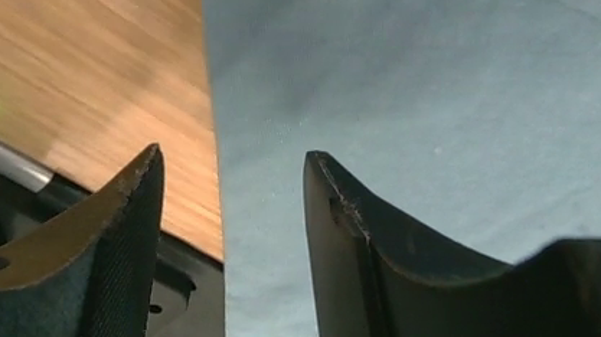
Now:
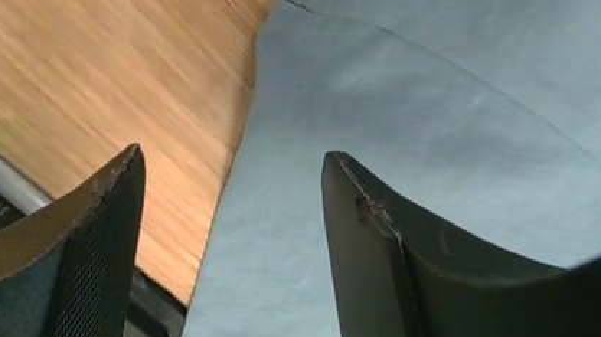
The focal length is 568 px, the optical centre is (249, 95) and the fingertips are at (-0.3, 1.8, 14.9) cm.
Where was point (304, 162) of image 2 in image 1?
[286, 100]
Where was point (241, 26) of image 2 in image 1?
out of view
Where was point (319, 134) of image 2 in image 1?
[293, 64]
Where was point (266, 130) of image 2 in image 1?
[234, 68]
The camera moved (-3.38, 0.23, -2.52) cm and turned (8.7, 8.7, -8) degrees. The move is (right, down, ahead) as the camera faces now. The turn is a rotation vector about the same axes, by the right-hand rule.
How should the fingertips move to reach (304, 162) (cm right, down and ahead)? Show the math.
Match in image 1: (286, 100)
Lens distortion: small
With the camera's turn undone = (286, 100) rotated by (-8.7, -8.7, 8) degrees = (192, 186)
Parallax in x = 192 - 304 = -112 px
Pixels from centre = 192 - 249 = -57 px
Depth = (focal length × move right - pixels from centre × move ahead) / parallax = (568 × (-3.38) - (-57) × (-2.52)) / (-112) = (-1919.84 - 143.64) / (-112) = -2063.48 / (-112) = 18.4 cm
Right of the camera = (x - centre x) × depth / focal length = (304 - 249) × 18.4 / 568 = 1.8 cm
Down from the camera = (y - centre y) × depth / focal length = (162 - 95) × 18.4 / 568 = 2.2 cm
From the fingertips = (right, down, depth) - fingertips = (1.8, 2.2, 18.4) - (-0.3, 1.8, 14.9) = (2.1, 0.4, 3.5) cm
Is that point where the fingertips would close? no
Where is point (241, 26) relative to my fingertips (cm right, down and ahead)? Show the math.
Match in image 1: out of view, so can't triangulate
Estimated depth ≈ 16.7 cm
Right of the camera = (x - centre x) × depth / focal length = (241 - 249) × 16.7 / 568 = -0.2 cm
Down from the camera = (y - centre y) × depth / focal length = (26 - 95) × 16.7 / 568 = -2.0 cm
From the fingertips = (right, down, depth) - fingertips = (-0.2, -2.0, 16.7) - (-0.3, 1.8, 14.9) = (0.1, -3.8, 1.8) cm
Is that point where the fingertips would close? no
